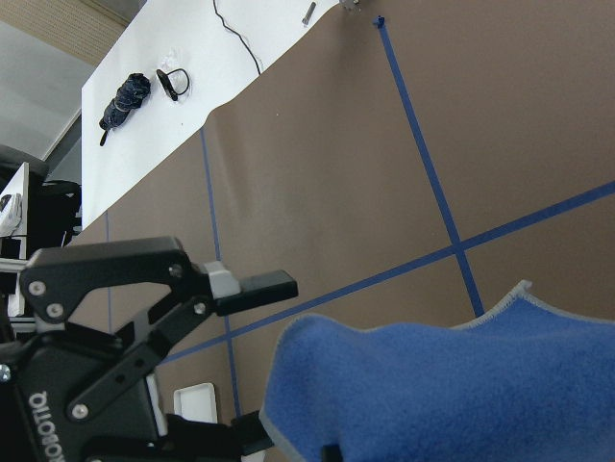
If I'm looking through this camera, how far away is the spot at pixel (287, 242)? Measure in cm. Approx. 65.3 centimetres.
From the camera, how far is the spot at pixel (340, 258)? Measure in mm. Approx. 584 millimetres.
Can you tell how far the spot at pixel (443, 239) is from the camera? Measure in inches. Approx. 19.4 inches.
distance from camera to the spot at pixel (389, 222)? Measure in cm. Approx. 54.1 centimetres.
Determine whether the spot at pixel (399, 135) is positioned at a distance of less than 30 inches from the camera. Yes.
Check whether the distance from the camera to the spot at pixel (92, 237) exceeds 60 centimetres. Yes.
